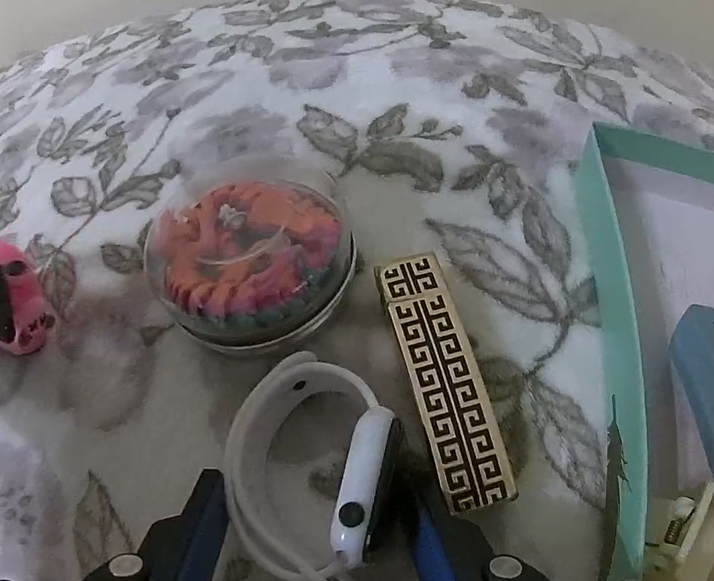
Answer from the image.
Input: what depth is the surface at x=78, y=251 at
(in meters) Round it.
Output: 0.18 m
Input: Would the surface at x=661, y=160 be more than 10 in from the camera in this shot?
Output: Nope
